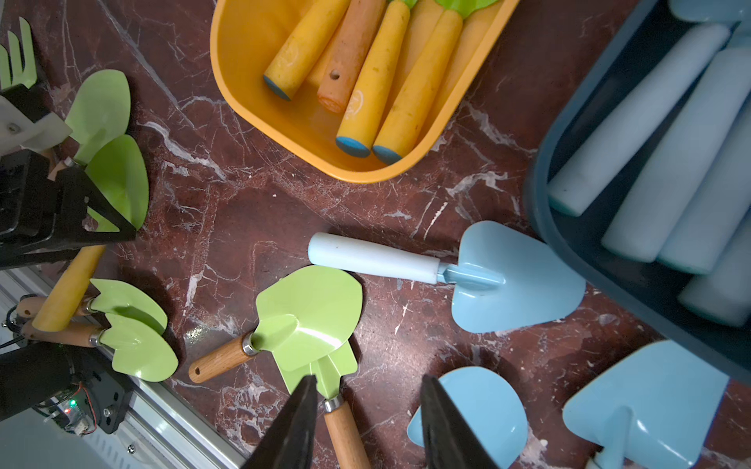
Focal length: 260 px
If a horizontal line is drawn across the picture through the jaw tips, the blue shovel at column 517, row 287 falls above it.
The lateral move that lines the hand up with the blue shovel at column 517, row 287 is 0.10 m right.
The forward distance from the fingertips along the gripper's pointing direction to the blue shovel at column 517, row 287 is 0.08 m.
